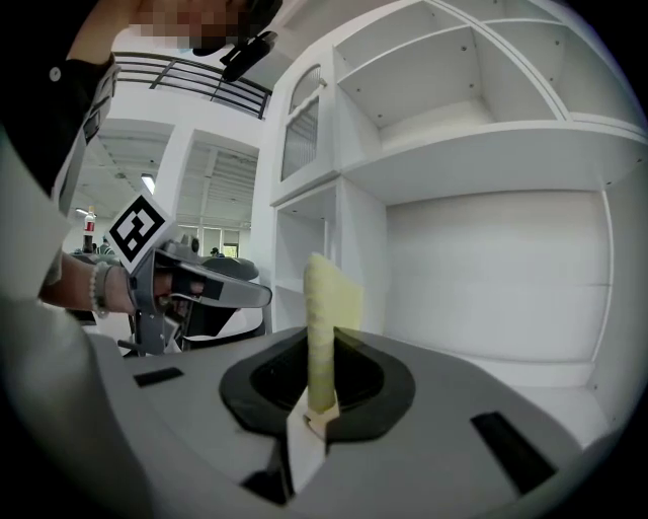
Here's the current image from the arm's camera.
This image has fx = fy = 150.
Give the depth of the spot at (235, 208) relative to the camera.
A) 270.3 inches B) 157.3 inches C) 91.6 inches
B
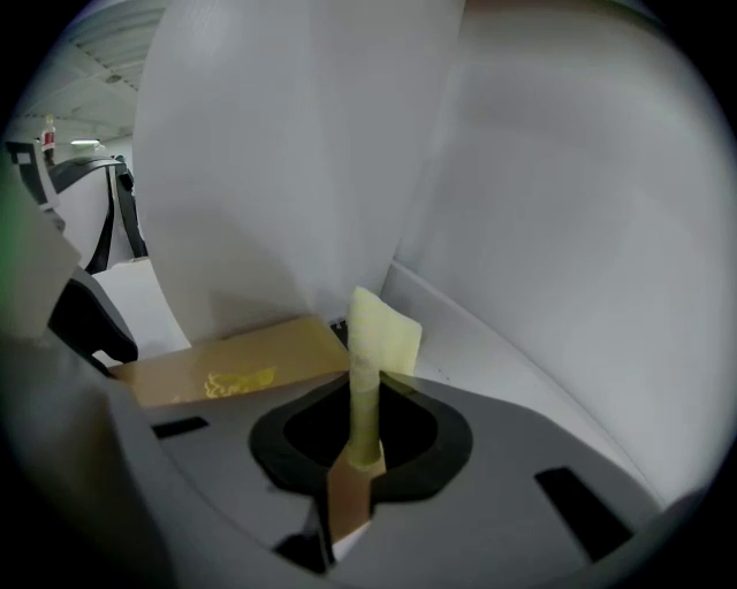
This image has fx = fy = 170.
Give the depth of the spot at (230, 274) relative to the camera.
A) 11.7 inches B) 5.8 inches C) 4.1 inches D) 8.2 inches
C
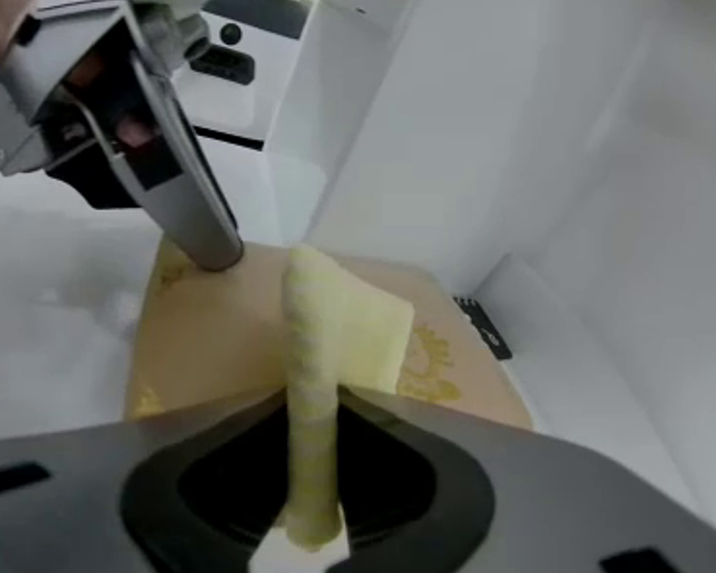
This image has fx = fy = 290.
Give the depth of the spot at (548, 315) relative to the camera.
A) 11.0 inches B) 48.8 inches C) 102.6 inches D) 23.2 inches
A
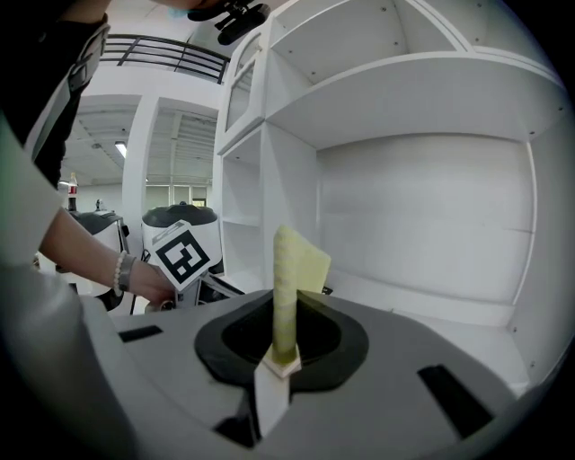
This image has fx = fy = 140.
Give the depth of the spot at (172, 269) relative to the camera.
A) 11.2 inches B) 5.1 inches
B
